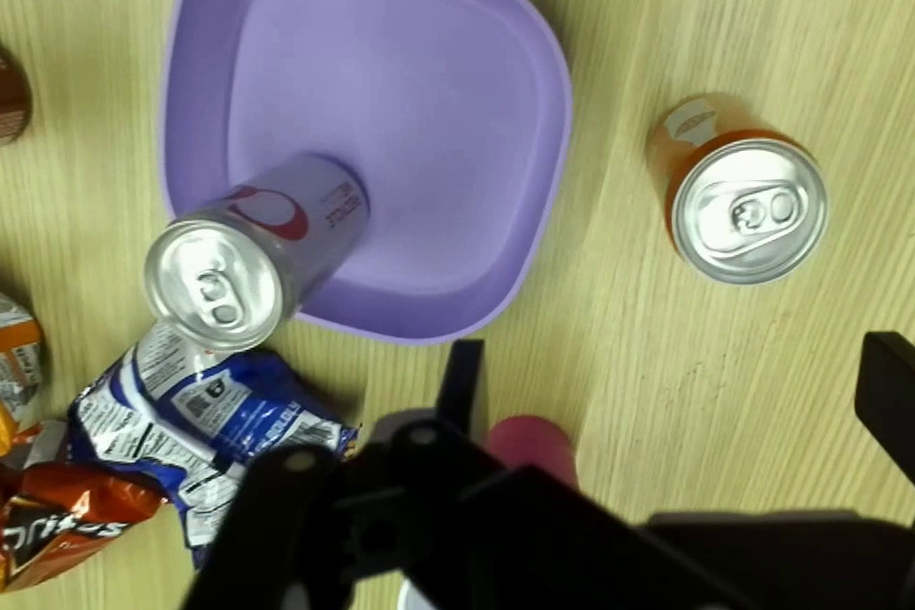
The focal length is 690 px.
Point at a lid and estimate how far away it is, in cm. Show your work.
Position in the image: (749, 206)
Edge pixels: (672, 211), (826, 211)
Apparent span = 826 − 672 = 154 px
Actual span ≈ 5.3 cm
Depth = focal length × actual span ÷ apparent span = 690 × 5.3 ÷ 154 = 23.7 cm
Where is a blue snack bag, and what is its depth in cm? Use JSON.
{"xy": [184, 410], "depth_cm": 35.0}
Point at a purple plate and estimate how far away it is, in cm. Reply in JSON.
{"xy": [374, 59], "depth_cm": 32.9}
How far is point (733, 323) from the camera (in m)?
0.373
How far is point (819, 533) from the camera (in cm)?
9.0
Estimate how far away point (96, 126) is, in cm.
35.3
